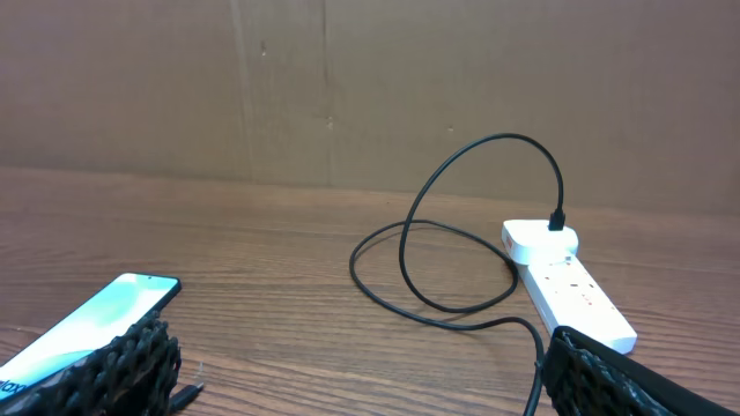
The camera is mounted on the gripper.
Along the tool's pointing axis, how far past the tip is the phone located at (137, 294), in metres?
Approximately 0.236 m.

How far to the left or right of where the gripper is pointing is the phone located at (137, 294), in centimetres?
23.7 cm left.

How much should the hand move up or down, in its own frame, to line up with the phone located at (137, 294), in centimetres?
16.9 cm down.

